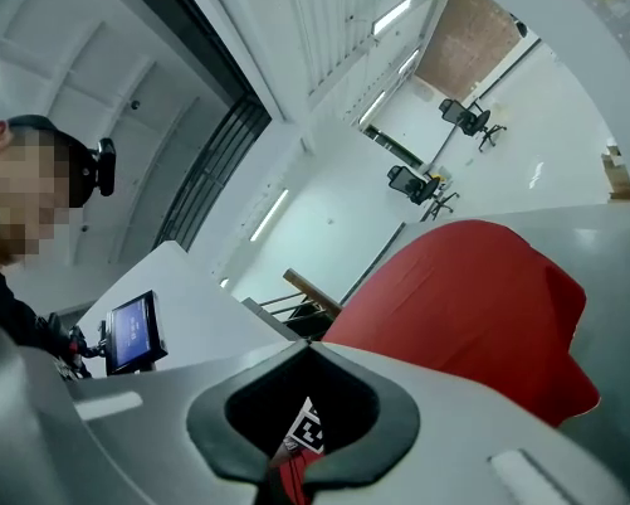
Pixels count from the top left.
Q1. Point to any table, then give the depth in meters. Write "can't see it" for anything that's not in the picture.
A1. (474, 300), 0.31 meters

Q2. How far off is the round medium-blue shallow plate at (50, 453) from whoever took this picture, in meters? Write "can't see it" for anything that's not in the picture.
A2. can't see it

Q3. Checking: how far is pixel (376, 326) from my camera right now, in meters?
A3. 0.61 meters

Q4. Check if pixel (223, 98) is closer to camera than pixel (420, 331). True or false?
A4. false

